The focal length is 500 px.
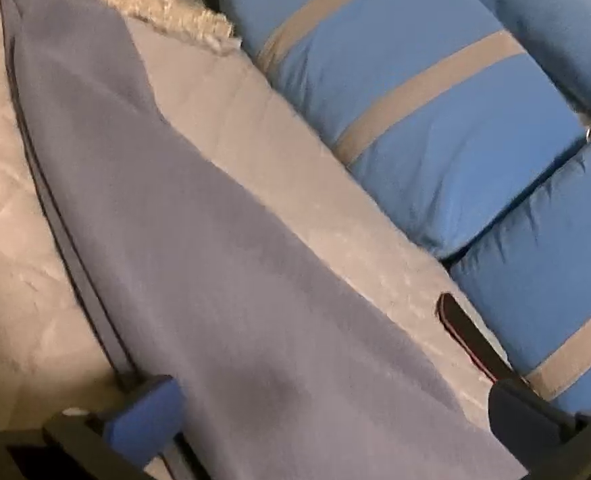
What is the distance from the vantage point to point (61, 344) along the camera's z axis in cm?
16.6

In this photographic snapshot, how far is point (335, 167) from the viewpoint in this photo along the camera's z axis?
63.9cm

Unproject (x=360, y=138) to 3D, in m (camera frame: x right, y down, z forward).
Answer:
(0.085, -0.136, 0.658)

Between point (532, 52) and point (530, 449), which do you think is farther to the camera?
point (532, 52)

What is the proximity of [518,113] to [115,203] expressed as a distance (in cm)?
57.6

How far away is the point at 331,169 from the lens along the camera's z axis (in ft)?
2.05

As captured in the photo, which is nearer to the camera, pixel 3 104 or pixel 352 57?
pixel 3 104

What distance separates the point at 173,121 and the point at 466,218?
37.9 centimetres

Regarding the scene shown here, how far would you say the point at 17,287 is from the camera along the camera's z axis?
17.0 cm

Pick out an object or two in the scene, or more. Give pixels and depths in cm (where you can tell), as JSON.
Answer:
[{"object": "dark strap", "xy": [467, 329], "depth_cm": 49.8}, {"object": "blue-grey garment", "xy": [220, 238]}]

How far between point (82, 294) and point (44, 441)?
11.3 cm

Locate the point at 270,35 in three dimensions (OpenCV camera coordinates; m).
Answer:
(-0.042, -0.313, 0.724)

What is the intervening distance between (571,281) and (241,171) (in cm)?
39.6

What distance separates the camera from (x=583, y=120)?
2.175 feet

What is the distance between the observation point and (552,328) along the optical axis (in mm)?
518

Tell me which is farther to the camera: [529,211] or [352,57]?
[352,57]

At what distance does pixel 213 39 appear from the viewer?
2.257 ft

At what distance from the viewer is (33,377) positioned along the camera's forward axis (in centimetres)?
15.0
